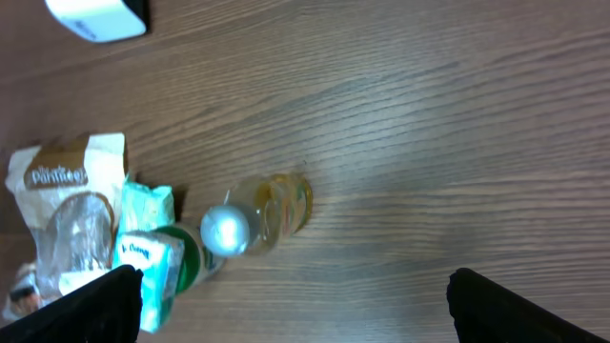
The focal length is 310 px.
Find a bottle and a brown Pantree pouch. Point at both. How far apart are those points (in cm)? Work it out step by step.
Bottle: pixel (263, 213), depth ≈ 20.6 cm
Brown Pantree pouch: pixel (64, 180), depth ≈ 37.2 cm
Difference in the image plane ≈ 26.4 cm
Depth difference = 37.2 - 20.6 = 16.6 cm
Straight-line distance = √(difference in the image plane² + depth difference²) = √(26.4² + 16.6²) = 31.2 cm
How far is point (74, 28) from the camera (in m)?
0.361
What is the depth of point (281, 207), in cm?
22.7
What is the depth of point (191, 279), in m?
0.287
